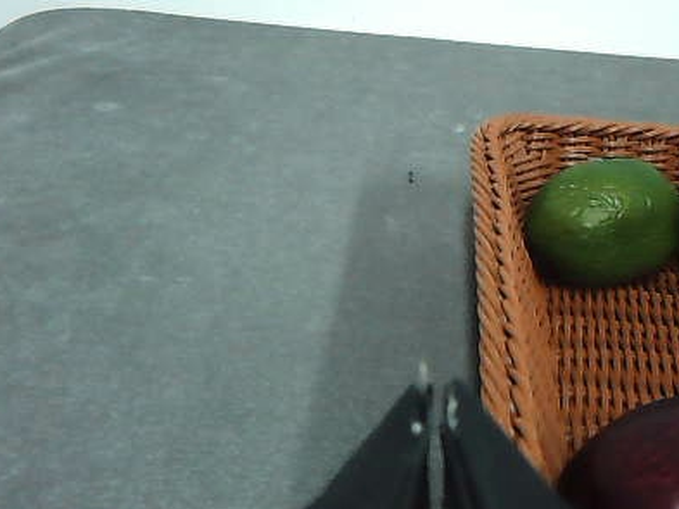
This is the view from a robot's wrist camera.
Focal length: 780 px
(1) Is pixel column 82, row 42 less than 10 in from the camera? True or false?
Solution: false
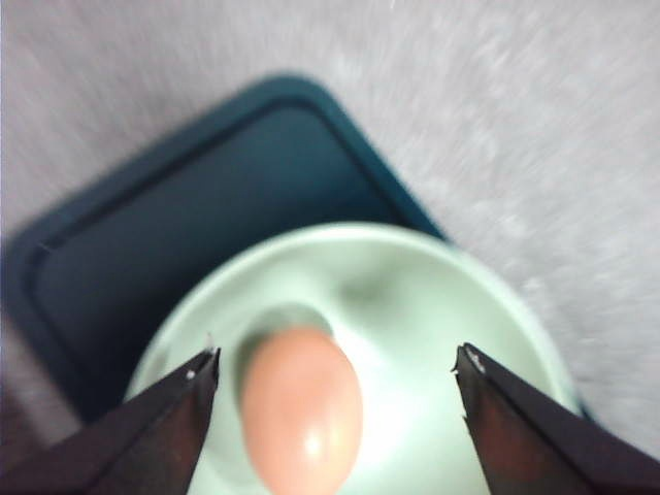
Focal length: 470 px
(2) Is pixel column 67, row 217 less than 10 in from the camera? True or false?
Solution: true
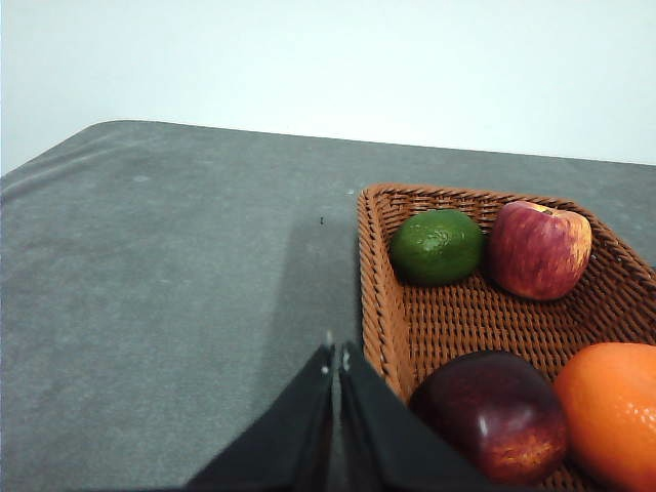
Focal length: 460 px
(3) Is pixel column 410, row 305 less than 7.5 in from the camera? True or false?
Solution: false
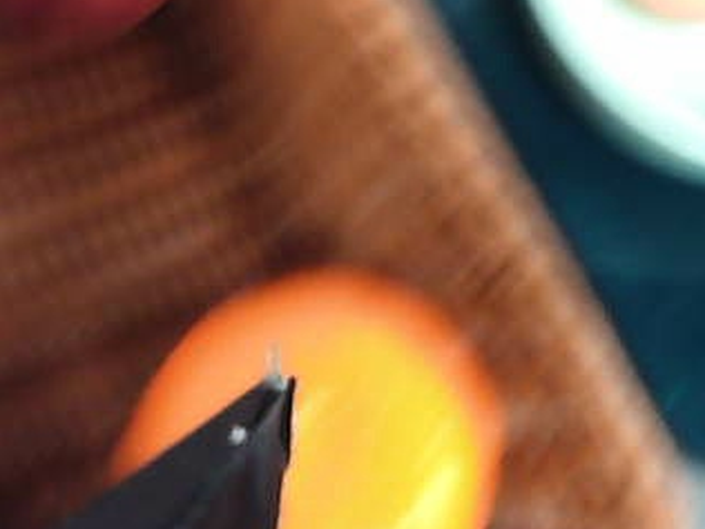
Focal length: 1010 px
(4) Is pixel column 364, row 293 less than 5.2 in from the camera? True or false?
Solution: false
